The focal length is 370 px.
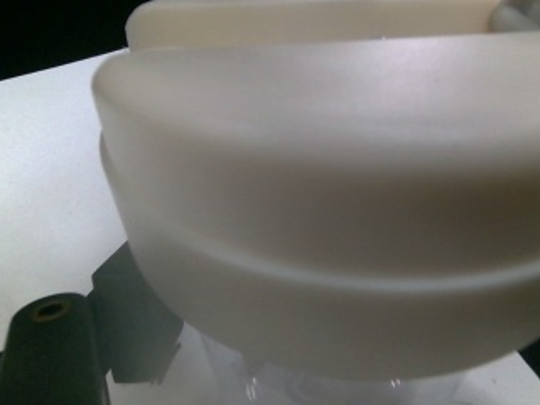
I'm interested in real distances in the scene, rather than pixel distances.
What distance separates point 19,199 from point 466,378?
24.0 centimetres

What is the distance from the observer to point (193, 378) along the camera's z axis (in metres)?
0.131

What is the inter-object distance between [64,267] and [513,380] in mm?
190

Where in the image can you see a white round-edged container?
(367, 188)

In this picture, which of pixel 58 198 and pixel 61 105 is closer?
pixel 58 198

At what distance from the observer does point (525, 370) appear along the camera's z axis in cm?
12.3

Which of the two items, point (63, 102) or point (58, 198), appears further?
point (63, 102)

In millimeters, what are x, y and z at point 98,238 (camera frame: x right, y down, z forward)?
(-85, 18, 191)

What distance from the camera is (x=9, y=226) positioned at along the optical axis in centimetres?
20.1

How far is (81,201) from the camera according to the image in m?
0.215

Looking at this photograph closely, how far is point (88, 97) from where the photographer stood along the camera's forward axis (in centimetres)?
33.8

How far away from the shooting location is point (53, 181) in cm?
23.3

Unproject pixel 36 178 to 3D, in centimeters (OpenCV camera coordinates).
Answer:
(-14.2, -1.5, 23.6)

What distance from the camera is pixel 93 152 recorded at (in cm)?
25.7

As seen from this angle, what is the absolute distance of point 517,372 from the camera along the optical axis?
123mm

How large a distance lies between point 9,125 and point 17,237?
0.145 meters

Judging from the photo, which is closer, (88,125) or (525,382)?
(525,382)
